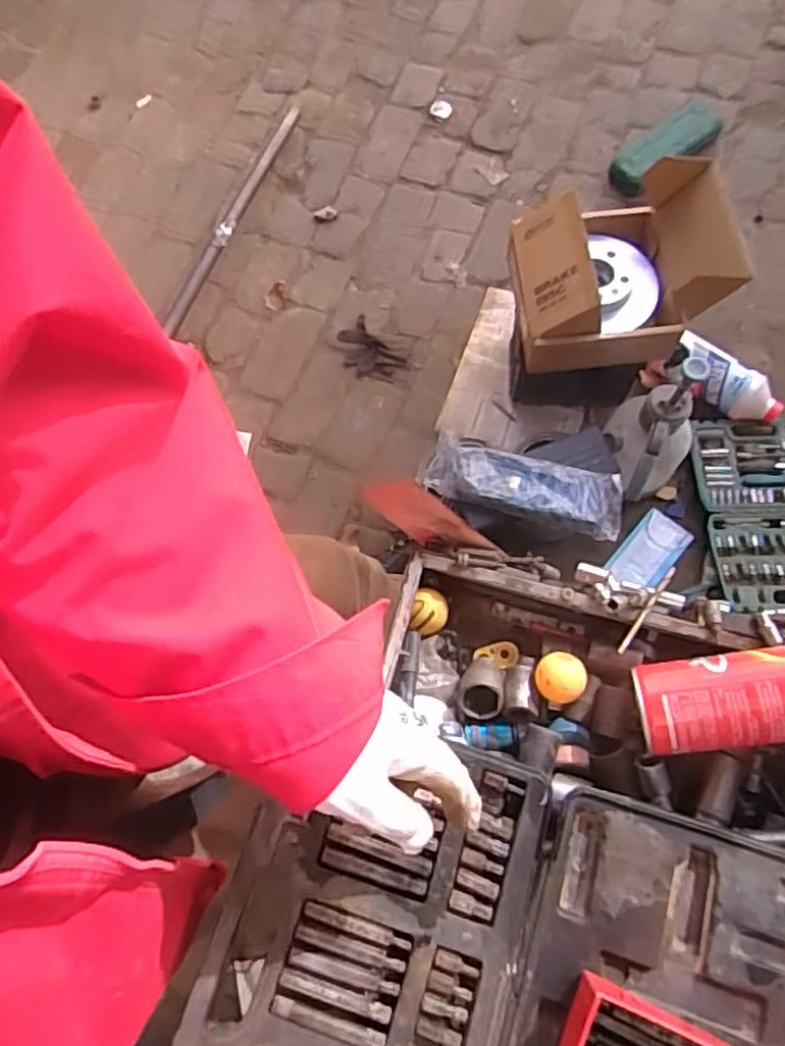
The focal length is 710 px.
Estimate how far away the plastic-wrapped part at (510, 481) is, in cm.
116.2
